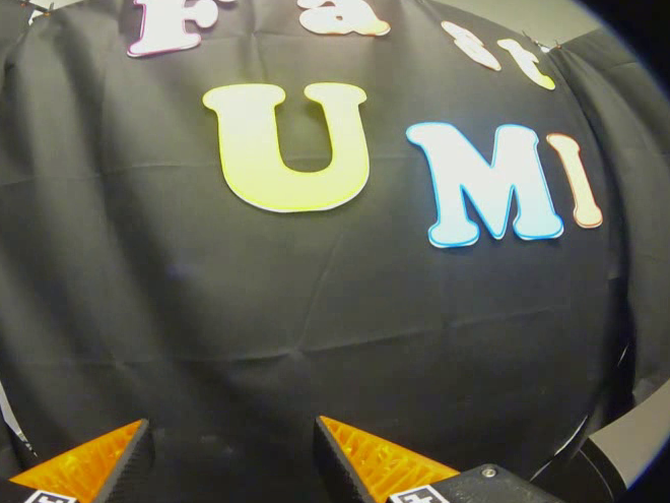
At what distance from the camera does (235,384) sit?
0.508 metres

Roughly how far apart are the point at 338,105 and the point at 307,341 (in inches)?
21.09

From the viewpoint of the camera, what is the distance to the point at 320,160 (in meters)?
0.616

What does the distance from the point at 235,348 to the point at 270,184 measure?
0.335m

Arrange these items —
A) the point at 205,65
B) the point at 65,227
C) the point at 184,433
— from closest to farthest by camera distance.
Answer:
the point at 65,227 < the point at 184,433 < the point at 205,65

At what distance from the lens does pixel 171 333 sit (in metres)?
0.484

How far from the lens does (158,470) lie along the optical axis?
42.7 cm

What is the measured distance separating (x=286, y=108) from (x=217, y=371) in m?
0.588

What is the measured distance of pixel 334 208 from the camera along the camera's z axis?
1.994ft

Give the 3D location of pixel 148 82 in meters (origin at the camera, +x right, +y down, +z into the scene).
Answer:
(-0.340, -0.415, 0.521)

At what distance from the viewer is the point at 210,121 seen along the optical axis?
0.564 metres

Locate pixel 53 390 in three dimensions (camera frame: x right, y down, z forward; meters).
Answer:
(-0.458, 0.267, 0.360)

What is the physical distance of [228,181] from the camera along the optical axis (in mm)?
559

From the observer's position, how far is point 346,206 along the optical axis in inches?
24.19

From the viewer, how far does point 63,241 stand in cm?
41.2

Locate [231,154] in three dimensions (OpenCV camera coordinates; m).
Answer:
(-0.177, -0.207, 0.567)

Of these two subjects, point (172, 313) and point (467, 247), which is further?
point (467, 247)

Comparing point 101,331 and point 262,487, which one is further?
point 262,487

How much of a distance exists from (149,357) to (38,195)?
38.8 cm

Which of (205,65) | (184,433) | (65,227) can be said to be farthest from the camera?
(205,65)

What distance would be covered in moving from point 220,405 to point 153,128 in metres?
0.600

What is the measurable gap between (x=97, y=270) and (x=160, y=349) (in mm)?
188

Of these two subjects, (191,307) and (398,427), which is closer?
(191,307)
